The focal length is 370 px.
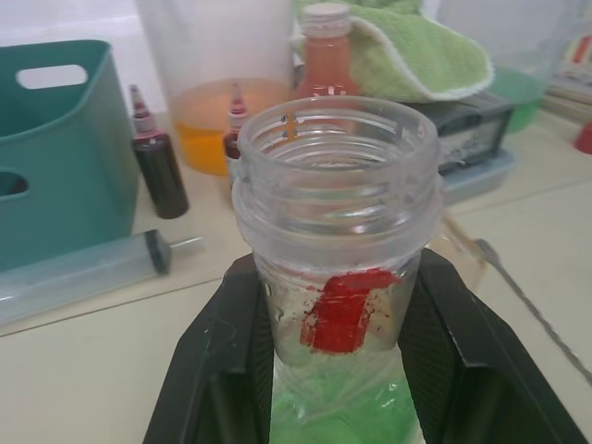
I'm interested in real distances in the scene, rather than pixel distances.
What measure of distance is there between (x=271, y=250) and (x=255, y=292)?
1.2cm

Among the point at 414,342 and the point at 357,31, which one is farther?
the point at 357,31

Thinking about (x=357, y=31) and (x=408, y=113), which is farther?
(x=357, y=31)

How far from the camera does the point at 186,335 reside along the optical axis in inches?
2.49

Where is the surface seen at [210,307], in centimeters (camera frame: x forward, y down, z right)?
(6.8, 1.6, -1.6)

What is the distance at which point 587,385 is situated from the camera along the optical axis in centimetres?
24.1

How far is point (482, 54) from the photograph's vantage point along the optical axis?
1.192 feet

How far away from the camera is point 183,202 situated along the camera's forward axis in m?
0.39

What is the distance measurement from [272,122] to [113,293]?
29.4 centimetres

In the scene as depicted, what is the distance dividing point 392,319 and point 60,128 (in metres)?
0.28

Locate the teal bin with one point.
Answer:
(55, 149)

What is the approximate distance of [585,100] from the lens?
1.642 feet

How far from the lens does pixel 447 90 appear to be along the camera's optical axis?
0.34 m

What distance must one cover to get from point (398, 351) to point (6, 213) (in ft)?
1.01

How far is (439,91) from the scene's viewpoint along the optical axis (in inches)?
13.27

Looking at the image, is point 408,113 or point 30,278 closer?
point 408,113

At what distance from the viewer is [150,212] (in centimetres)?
40.1

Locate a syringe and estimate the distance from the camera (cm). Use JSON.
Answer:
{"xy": [83, 272], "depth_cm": 30.7}

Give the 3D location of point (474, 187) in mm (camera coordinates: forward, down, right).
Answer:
(382, -37, 189)
